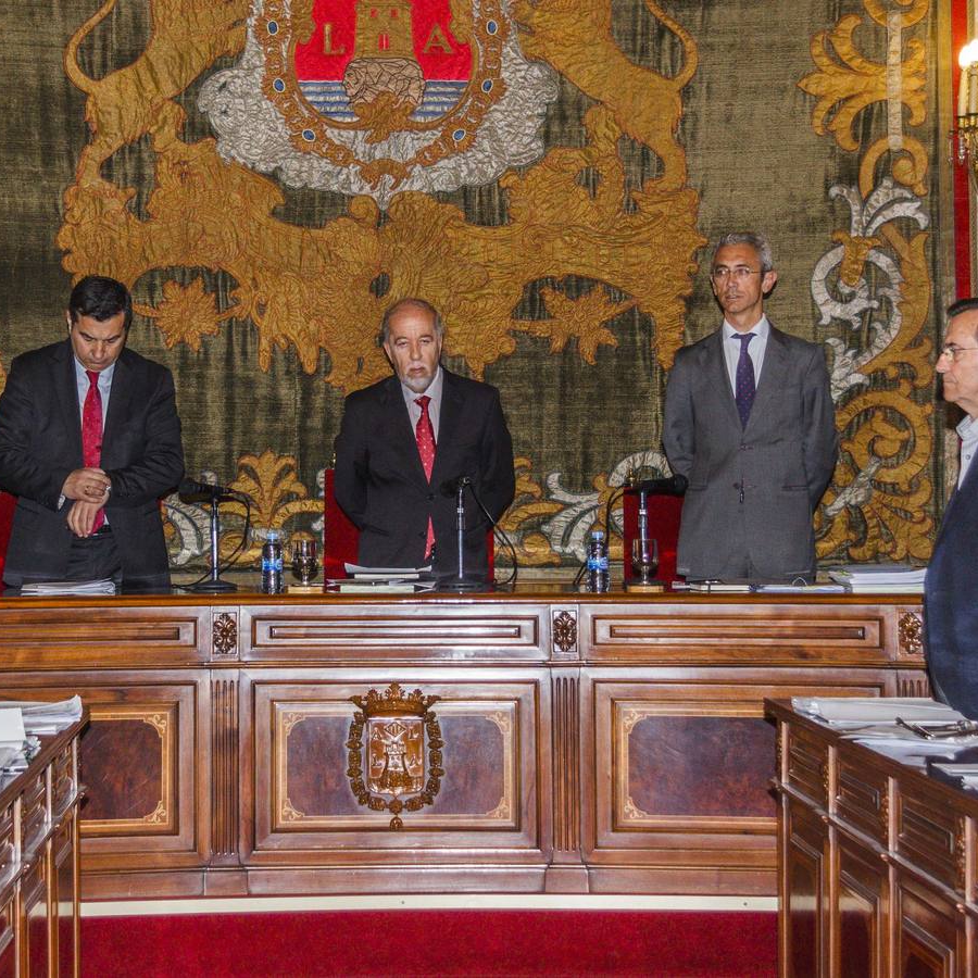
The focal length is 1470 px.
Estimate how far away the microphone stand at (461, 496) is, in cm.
448.8
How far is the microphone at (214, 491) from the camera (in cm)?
451.0
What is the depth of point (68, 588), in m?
4.39
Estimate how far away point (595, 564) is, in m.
4.57
